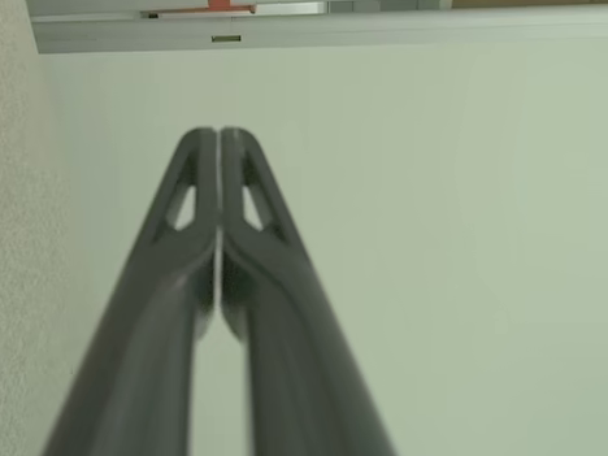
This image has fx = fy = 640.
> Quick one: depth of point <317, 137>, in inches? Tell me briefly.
Looking through the camera, point <317, 137> is about 32.3 inches away.
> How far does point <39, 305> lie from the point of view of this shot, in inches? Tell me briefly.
In this image, the depth of point <39, 305> is roughly 15.7 inches.
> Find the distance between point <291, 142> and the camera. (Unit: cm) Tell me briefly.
Point <291, 142> sits 82.2 centimeters from the camera.
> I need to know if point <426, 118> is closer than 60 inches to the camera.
Yes.
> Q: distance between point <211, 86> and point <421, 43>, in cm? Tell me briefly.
The straight-line distance between point <211, 86> and point <421, 43> is 25.5 centimeters.
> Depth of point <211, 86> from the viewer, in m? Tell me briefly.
In this image, the depth of point <211, 86> is roughly 0.758 meters.
